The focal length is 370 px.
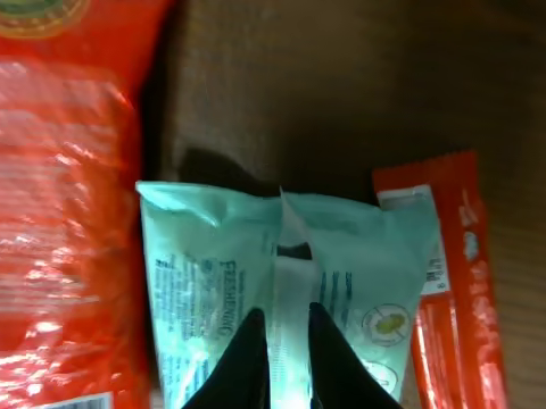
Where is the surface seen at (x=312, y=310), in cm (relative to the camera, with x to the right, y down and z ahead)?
(0.9, 2.5, 8.8)

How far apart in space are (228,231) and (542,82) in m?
0.105

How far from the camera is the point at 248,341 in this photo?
0.242 ft

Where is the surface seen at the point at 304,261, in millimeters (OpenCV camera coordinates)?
(8, 15, 96)

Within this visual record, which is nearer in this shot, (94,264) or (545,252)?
(94,264)

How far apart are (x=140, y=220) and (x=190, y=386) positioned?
0.048 m

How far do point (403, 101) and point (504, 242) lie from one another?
0.057m

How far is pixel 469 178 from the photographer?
0.372 feet

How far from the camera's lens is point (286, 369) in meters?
0.098

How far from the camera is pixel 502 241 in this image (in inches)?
4.64

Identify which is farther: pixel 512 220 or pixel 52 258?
pixel 512 220

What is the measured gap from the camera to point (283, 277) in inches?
3.78

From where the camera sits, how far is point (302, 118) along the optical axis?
0.115 meters

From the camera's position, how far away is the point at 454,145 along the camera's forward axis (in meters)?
0.114

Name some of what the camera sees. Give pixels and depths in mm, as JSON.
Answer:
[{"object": "red packet", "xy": [19, 170], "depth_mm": 90}, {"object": "pale sachet", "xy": [201, 283], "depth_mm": 97}]

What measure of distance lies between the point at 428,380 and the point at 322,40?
4.36 inches

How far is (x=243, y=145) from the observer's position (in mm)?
116
